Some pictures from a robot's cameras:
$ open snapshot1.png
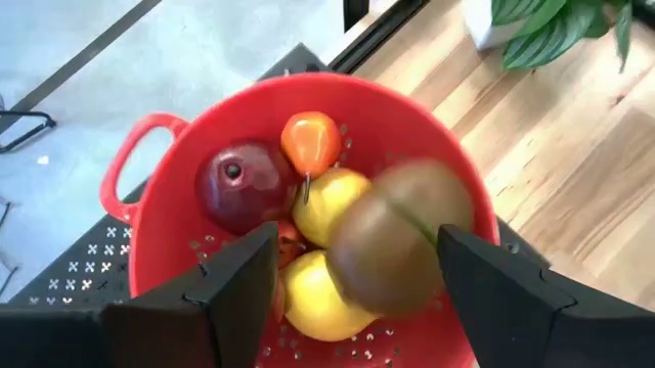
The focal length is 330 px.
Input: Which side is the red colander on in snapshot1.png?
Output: left
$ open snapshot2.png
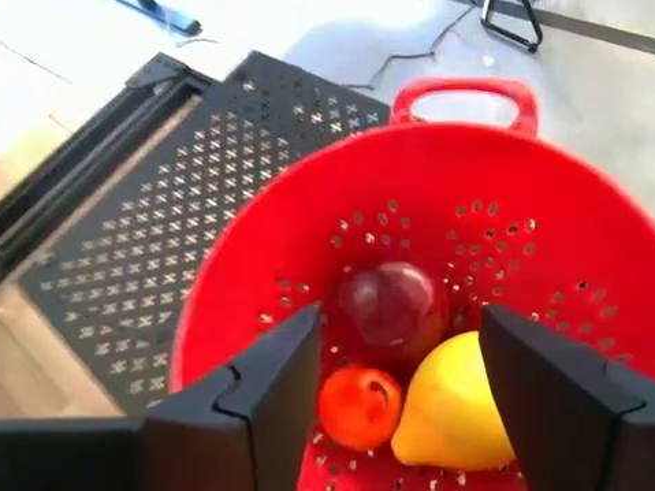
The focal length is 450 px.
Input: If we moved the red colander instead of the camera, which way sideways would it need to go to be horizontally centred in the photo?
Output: left
